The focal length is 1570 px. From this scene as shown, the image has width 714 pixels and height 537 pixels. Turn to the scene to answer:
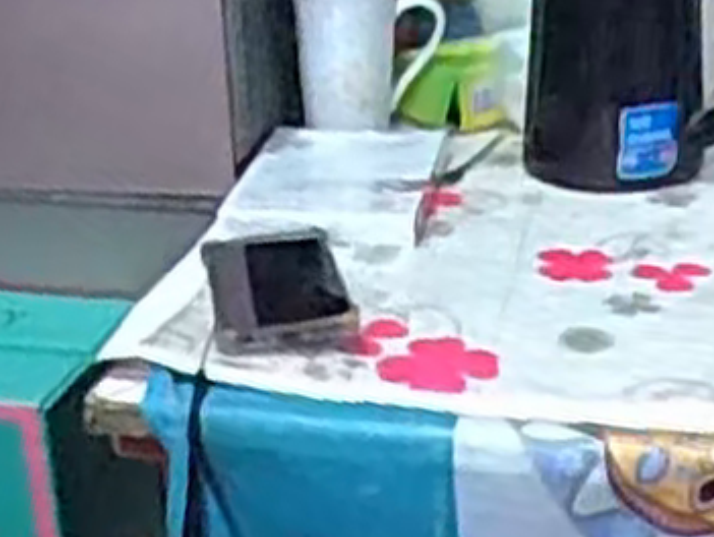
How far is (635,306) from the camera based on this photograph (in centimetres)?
91.9

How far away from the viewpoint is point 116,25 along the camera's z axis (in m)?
1.041

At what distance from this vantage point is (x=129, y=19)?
1037 mm

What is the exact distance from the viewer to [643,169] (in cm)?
108.0

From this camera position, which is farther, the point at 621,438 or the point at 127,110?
the point at 127,110

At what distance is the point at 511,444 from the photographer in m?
0.791

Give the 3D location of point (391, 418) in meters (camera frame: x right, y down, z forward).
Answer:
(0.018, 0.077, 0.809)

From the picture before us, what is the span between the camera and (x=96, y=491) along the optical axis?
101.7 cm

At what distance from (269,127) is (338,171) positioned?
0.078 m

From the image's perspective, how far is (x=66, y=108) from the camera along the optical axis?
108.2 centimetres

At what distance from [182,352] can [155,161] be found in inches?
10.59

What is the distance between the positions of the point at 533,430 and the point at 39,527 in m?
0.389

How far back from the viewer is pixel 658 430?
2.577 feet

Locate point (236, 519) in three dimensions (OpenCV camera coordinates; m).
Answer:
(-0.064, 0.134, 0.840)

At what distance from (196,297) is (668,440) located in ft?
0.960

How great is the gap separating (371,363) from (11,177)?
1.249 ft

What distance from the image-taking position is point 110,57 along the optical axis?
1059 millimetres

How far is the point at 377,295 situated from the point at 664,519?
0.243m

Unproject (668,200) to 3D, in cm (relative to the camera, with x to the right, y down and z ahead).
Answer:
(21.2, -4.6, 107.0)

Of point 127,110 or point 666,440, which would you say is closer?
point 666,440
